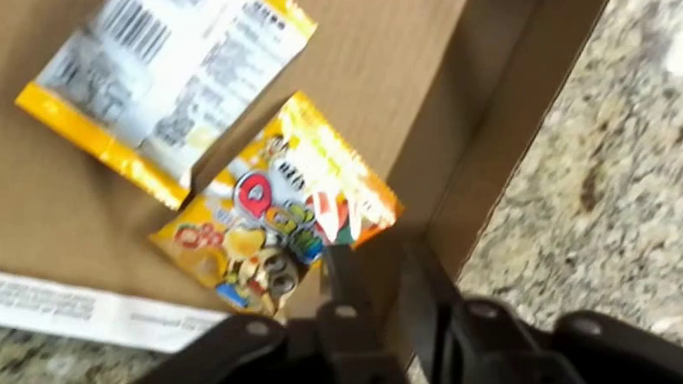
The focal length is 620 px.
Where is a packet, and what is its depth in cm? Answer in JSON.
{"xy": [155, 75], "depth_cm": 27.9}
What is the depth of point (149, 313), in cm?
36.1
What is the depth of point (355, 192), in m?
0.332
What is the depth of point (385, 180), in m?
0.341
